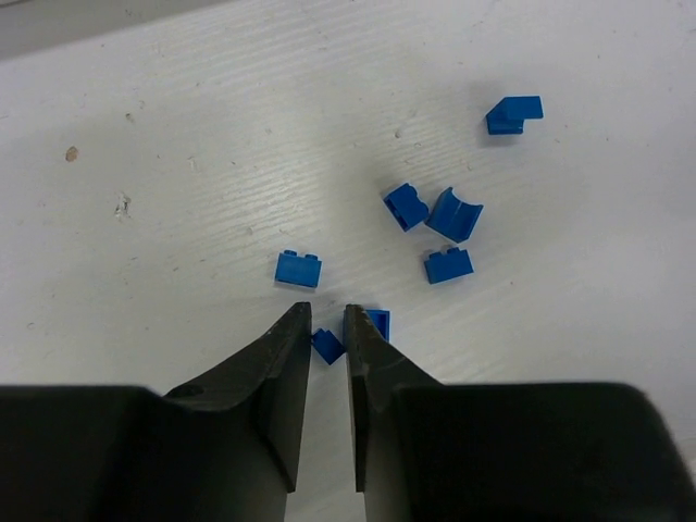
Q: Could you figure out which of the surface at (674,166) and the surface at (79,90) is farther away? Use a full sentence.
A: In terms of distance to the camera, between the surface at (674,166) and the surface at (79,90) the larger belongs to the surface at (674,166).
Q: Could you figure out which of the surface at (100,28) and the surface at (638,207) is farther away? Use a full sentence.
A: In terms of distance to the camera, between the surface at (100,28) and the surface at (638,207) the larger belongs to the surface at (638,207).
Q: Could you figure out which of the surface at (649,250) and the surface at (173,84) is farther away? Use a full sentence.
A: In terms of distance to the camera, between the surface at (649,250) and the surface at (173,84) the larger belongs to the surface at (649,250).
